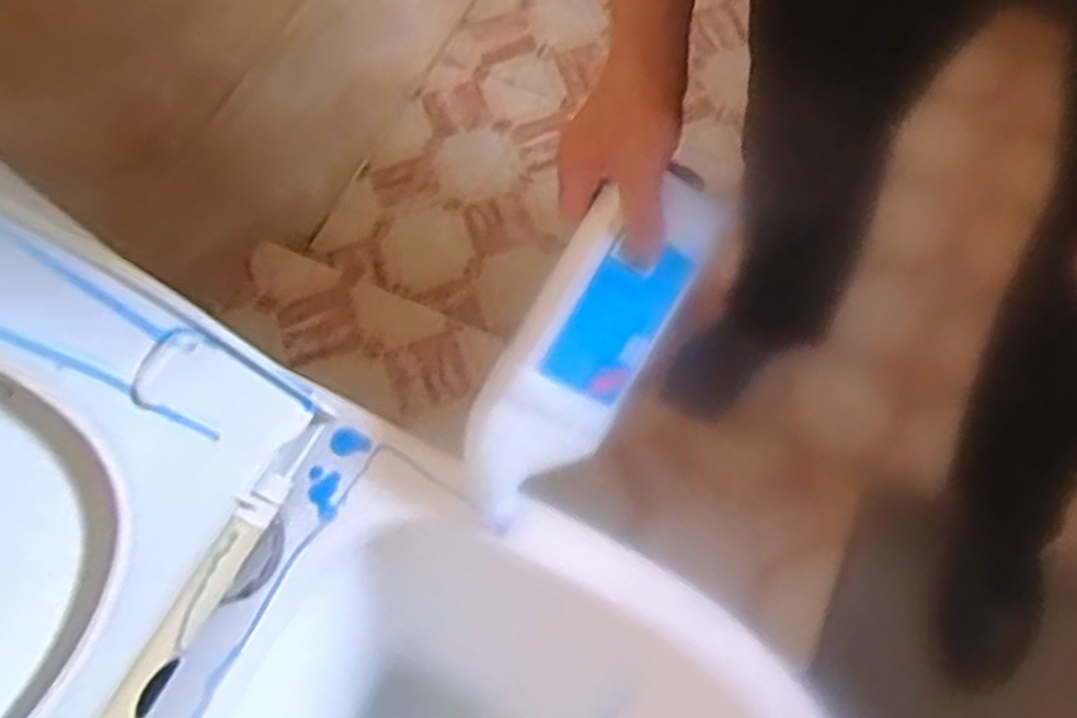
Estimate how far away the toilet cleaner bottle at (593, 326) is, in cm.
53.0
